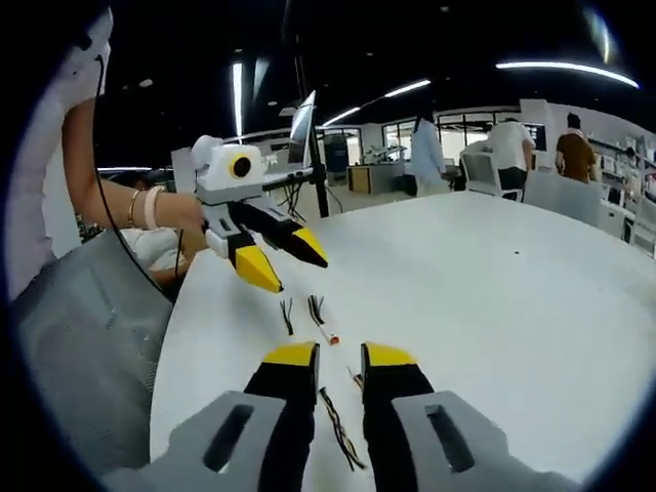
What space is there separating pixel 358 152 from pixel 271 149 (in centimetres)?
248.1

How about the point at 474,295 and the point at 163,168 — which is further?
the point at 163,168

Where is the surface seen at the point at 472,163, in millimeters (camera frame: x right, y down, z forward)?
(1286, -796, 1617)

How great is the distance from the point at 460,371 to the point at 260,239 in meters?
0.523

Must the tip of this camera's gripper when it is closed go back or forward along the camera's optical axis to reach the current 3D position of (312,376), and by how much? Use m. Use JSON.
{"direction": "back", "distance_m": 0.049}

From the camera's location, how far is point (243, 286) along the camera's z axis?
1.088 feet

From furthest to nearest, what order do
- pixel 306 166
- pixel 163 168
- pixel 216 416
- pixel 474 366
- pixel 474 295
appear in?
pixel 163 168 > pixel 306 166 > pixel 474 295 > pixel 474 366 > pixel 216 416

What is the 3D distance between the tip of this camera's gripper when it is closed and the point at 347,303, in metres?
0.141

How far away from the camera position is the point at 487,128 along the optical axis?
3.663 meters

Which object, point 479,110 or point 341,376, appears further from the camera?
point 479,110

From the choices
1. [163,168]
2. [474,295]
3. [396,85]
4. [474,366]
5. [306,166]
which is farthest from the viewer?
[163,168]

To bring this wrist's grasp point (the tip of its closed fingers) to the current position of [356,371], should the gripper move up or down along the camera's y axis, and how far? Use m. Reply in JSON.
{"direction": "down", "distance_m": 0.055}

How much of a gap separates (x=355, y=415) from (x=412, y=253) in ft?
0.990

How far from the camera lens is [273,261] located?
0.408m

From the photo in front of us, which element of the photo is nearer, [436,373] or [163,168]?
[436,373]

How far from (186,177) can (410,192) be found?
539.6 centimetres

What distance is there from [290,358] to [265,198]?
20.5 centimetres

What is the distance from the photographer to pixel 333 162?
555.9 centimetres

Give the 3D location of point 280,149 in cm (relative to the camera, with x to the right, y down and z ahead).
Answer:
(-152.9, -279.6, 550.6)

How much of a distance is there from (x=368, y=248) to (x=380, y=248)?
2.4cm

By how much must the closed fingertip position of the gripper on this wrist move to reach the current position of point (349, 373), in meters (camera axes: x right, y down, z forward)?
(0.001, 0.056, 0.042)

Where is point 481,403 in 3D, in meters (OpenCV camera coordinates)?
(0.118, 0.125, 0.109)

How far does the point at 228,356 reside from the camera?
0.193 meters

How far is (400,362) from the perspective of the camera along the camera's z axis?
85 millimetres

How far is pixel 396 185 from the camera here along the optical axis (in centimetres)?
467.0

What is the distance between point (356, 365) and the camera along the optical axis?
177mm

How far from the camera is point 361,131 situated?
561.3 centimetres
